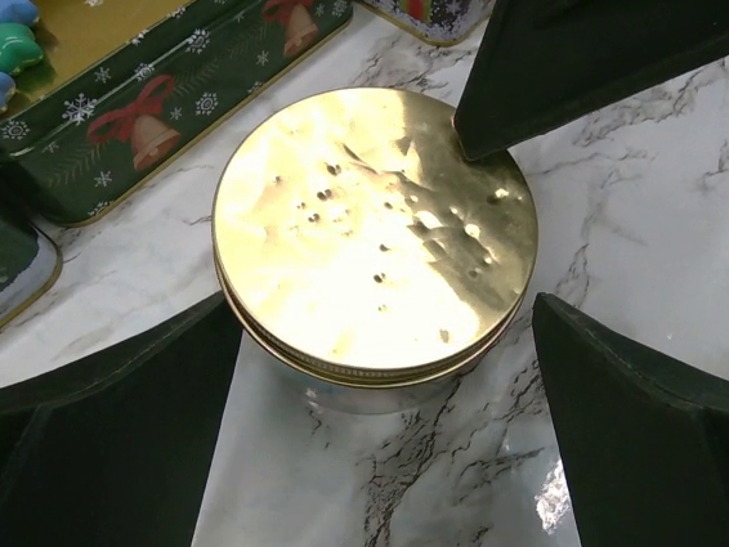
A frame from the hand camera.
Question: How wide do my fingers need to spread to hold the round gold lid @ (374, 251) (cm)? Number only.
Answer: 7.9

